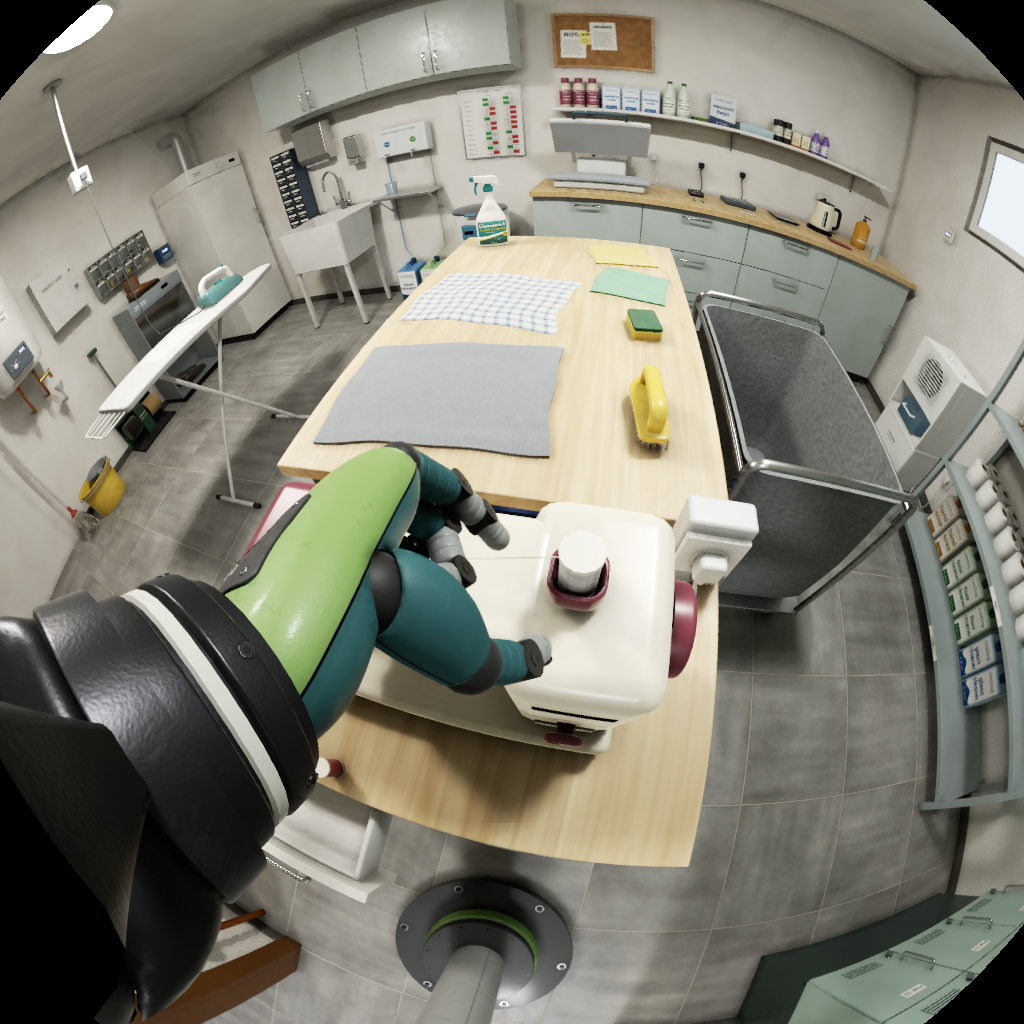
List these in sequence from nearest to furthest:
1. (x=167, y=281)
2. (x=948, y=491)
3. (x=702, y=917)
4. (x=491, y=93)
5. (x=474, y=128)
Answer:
(x=702, y=917), (x=948, y=491), (x=491, y=93), (x=474, y=128), (x=167, y=281)

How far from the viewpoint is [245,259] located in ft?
7.779

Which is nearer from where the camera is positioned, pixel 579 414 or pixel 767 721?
pixel 579 414

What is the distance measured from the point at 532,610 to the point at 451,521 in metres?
0.090

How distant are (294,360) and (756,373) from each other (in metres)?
2.881

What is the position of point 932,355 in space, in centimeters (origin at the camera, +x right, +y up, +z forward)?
(204.5, 76.1, 102.3)

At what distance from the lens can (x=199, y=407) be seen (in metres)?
2.346

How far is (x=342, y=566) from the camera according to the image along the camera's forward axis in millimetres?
84

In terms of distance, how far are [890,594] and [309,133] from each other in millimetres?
4457

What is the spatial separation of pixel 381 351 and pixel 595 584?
772mm

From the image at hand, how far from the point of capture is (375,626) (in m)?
0.087

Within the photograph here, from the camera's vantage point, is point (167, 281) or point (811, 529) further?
point (167, 281)

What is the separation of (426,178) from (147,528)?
2.990m

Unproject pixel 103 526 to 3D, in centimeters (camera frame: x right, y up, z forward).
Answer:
(-295.0, -10.5, 176.6)

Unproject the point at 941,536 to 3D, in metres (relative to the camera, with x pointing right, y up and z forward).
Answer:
(2.065, -0.118, 1.090)

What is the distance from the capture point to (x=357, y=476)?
0.359 feet

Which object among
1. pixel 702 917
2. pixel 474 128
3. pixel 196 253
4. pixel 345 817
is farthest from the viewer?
pixel 196 253

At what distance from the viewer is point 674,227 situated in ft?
5.349

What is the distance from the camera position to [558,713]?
9.89 inches

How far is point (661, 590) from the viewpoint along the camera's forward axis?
0.794 ft

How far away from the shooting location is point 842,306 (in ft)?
5.215

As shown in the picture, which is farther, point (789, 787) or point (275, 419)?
point (275, 419)

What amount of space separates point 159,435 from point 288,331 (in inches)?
55.78
